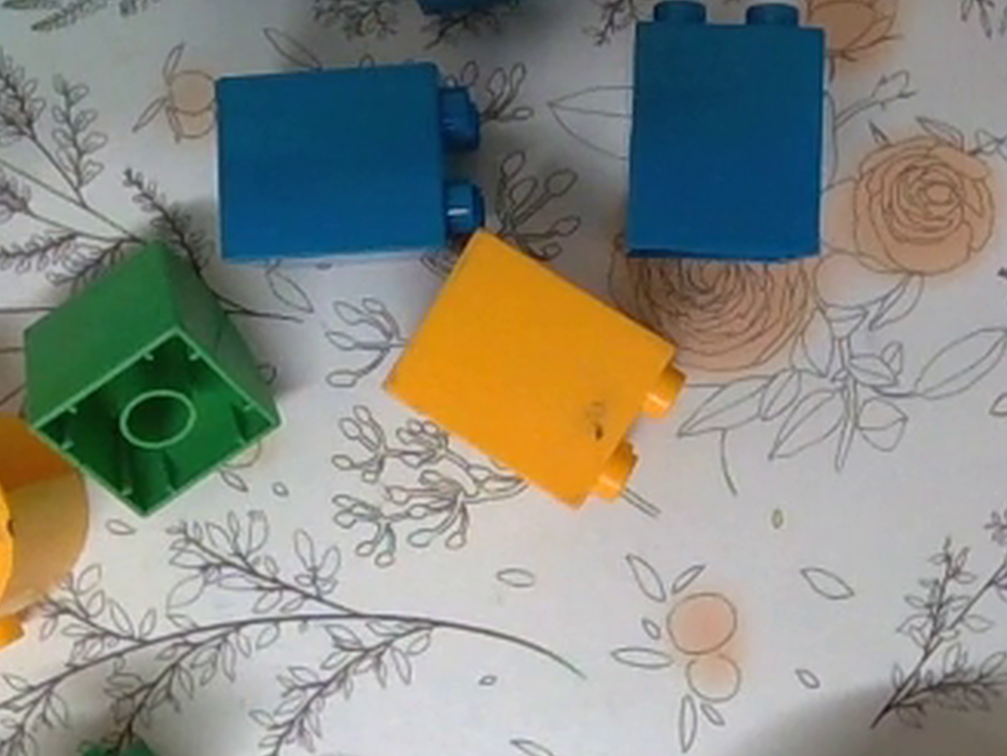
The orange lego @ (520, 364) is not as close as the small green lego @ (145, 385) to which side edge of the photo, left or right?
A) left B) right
A
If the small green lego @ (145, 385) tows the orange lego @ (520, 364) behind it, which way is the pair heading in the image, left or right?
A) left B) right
A
